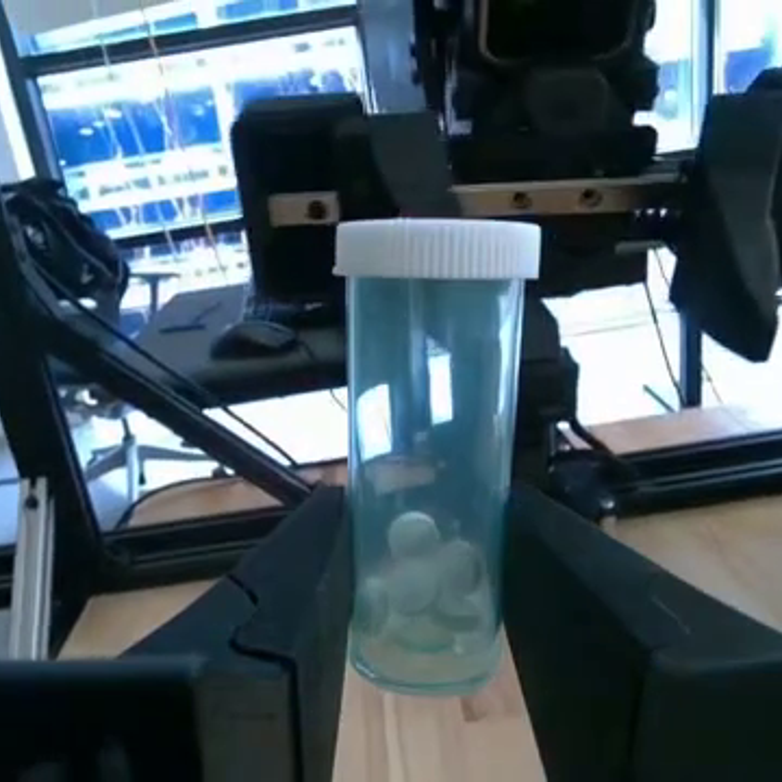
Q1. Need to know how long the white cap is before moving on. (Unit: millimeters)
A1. ~26 millimeters

